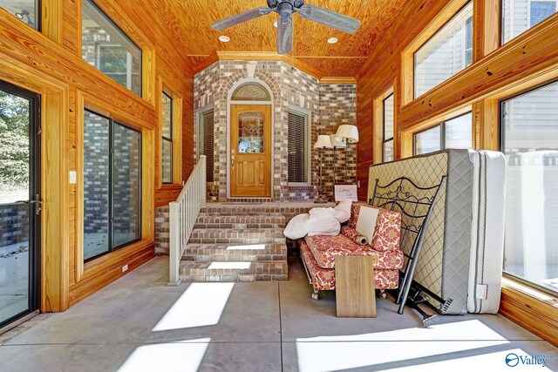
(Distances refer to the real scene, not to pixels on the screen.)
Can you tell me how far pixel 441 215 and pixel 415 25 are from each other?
2.98m

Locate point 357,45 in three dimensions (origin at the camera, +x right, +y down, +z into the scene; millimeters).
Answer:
(1524, -2712, 4969)

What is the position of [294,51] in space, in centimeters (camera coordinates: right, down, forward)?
(31, -276, 529)

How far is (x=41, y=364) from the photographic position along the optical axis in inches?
65.9

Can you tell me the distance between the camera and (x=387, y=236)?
2.60 m

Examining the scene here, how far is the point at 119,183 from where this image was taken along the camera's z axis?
11.4ft

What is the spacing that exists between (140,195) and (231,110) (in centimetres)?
275

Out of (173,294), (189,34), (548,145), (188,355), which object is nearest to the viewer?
(188,355)

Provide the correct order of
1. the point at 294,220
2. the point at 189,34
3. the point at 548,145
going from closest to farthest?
1. the point at 548,145
2. the point at 294,220
3. the point at 189,34

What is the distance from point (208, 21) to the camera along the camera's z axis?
13.9ft

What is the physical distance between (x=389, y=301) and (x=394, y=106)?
325 centimetres

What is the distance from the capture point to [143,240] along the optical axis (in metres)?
3.97

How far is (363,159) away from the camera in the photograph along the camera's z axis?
591cm

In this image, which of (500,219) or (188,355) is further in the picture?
(500,219)

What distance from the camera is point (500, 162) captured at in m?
2.27

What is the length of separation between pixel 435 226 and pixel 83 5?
14.1 ft

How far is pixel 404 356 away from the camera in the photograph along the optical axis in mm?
1766

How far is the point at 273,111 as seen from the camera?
568cm

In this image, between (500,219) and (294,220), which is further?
(294,220)

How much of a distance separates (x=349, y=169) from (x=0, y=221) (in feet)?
19.6

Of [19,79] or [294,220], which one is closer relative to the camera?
[19,79]

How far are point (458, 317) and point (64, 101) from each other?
408cm

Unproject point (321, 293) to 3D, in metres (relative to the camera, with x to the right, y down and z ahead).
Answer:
(0.46, 1.16, 2.78)
